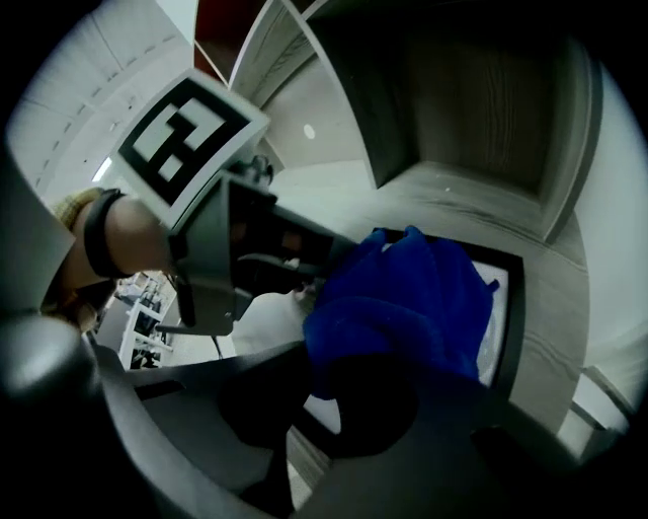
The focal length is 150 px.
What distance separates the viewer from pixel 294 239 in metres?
0.090

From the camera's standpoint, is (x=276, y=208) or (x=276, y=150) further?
(x=276, y=150)

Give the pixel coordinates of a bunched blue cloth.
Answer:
(405,295)

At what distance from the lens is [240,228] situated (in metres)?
0.078

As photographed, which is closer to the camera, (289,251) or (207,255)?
(207,255)

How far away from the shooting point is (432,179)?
0.645ft

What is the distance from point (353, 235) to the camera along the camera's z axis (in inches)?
7.80

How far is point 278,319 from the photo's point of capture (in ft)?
0.549

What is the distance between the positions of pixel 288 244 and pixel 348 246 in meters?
0.040

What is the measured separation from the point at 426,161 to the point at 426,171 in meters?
0.049

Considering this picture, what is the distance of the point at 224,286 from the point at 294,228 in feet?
0.165

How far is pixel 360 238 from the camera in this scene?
189 mm

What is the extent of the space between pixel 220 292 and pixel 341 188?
292 mm

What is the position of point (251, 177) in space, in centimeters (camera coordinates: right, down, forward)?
(-3.9, -4.5, 7.1)

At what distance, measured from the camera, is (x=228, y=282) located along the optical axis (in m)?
0.069

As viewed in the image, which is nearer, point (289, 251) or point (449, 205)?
point (289, 251)

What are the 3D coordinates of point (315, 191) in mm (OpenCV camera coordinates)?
(-21, -167, 343)

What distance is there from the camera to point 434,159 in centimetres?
22.3
